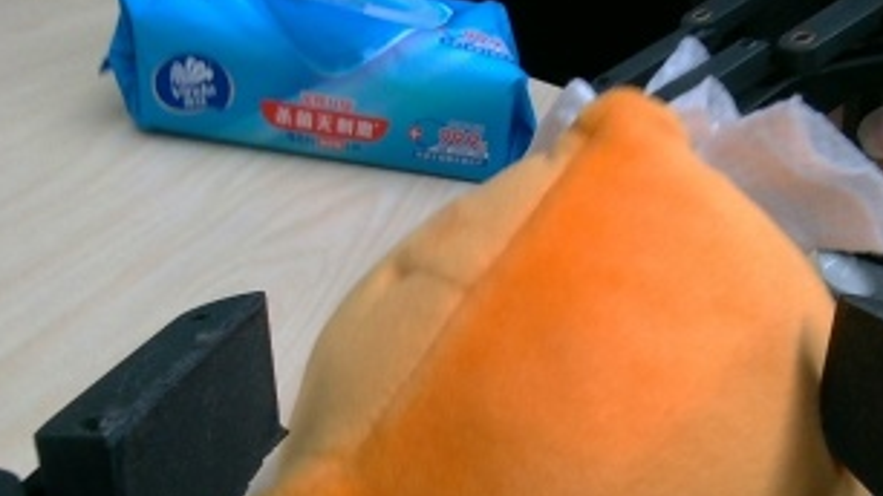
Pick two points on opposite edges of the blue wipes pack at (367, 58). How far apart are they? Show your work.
Real span ≈ 18.8 cm
Edges: (120, 20), (527, 83)
Apparent span = √((527 - 120)² + (83 - 20)²) = 412 px
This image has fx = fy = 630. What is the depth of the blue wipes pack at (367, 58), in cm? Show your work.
Depth = focal length · real span / apparent span = 630 · 18.8 / 412 = 28.7 cm
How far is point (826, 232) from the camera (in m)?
0.117
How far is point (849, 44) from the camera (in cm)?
13.6
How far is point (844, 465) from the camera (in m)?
0.091
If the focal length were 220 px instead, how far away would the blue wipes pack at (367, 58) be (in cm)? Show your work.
Depth = focal length · real span / apparent span = 220 · 18.8 / 412 = 10.0 cm
